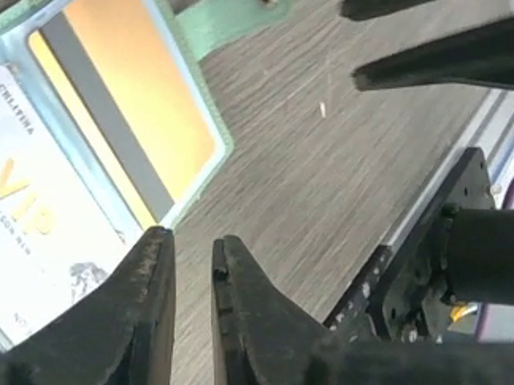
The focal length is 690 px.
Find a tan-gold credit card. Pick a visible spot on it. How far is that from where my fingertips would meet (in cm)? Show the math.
Where the fingertips would meet: pixel (189, 246), depth ≈ 14.9 cm
Tan-gold credit card: pixel (100, 48), depth ≈ 23.6 cm
Forward = object depth - fingertip depth = 23.6 - 14.9 = 8.7 cm
Right of the fingertips ≈ -3.2 cm
Down from the fingertips ≈ -5.8 cm
Straight-line distance = sqrt(forward^2 + right^2 + down^2) = sqrt(8.7^2 + (-3.2)^2 + (-5.8)^2) = 10.9 cm
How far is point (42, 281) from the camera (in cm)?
20.7
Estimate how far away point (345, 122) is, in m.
0.385
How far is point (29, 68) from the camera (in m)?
0.216
